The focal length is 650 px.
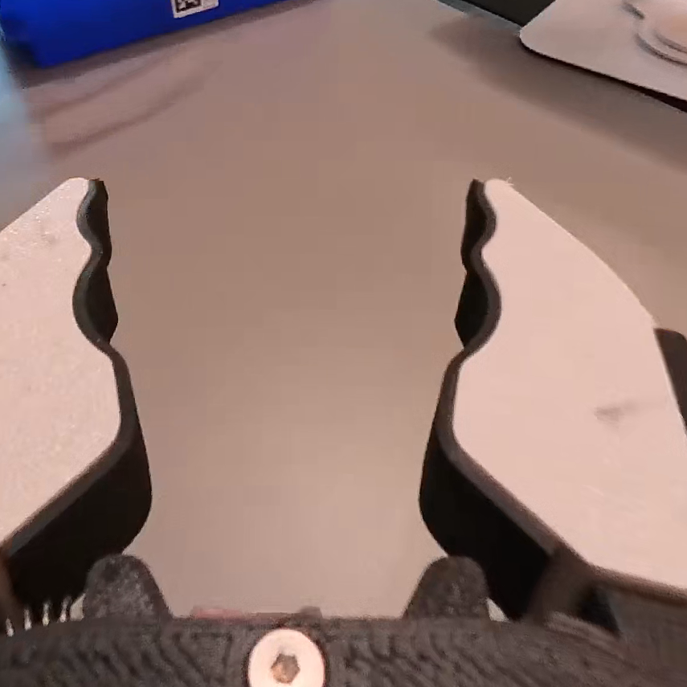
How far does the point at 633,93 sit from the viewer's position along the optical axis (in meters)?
0.444

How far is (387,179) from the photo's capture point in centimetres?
38.6

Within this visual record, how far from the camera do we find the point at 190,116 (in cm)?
42.0

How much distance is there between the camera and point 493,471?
2.96 inches

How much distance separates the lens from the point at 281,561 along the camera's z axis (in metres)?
0.258

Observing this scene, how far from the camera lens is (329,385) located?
0.989 ft
